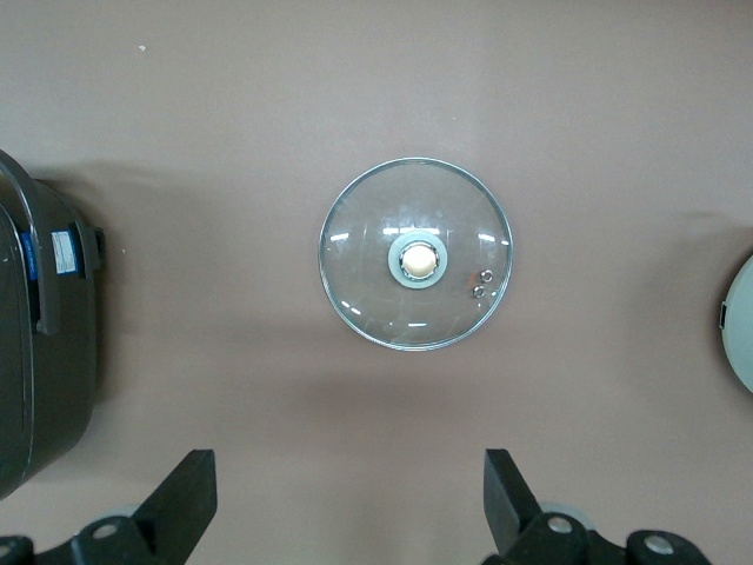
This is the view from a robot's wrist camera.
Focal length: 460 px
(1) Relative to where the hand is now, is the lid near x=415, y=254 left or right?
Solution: I'd say right.
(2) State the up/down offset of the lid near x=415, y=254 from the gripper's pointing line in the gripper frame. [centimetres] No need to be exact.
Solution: It's 7 cm up.
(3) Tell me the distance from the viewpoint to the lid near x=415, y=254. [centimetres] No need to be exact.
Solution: About 52 cm from the camera.
